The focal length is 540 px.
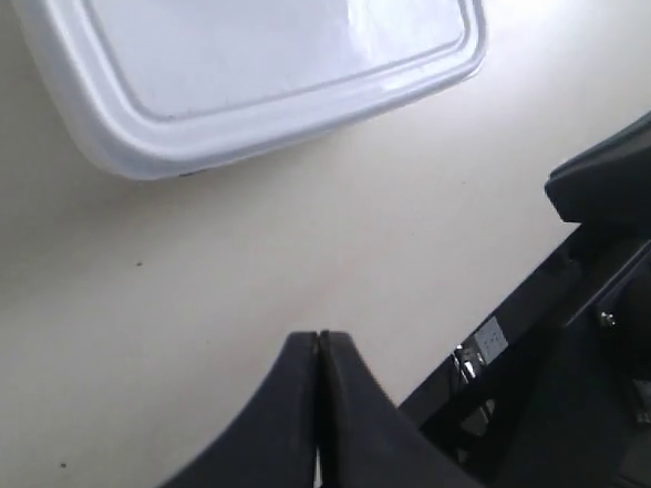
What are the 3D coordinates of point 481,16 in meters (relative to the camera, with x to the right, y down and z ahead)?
(0.069, -0.101, 0.241)

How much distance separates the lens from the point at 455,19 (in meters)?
0.234

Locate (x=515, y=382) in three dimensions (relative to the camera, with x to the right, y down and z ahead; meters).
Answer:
(0.115, 0.084, 0.337)

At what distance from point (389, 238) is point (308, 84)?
0.118m

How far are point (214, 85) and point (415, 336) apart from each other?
0.179 m

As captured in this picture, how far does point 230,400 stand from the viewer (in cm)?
24.2

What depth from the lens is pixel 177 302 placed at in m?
0.233

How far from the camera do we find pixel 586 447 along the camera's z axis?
353mm

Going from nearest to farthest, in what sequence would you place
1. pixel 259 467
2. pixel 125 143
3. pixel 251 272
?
pixel 259 467 < pixel 125 143 < pixel 251 272

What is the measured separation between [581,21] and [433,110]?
0.162 metres

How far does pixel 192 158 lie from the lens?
171 millimetres

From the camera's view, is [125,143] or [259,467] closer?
[259,467]

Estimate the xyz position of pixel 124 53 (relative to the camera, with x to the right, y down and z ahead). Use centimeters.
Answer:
(-6.0, -5.7, 16.2)

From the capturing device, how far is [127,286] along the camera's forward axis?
8.79 inches

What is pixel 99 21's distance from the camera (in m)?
0.158

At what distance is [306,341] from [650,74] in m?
0.435

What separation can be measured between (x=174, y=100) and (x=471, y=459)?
27.1 cm

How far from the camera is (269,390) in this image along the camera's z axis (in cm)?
9.0

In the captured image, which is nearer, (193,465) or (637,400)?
(193,465)

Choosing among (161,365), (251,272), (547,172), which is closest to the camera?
(161,365)

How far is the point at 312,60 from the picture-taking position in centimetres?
19.5

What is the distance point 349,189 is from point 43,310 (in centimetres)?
14.9

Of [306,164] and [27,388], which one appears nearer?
[27,388]
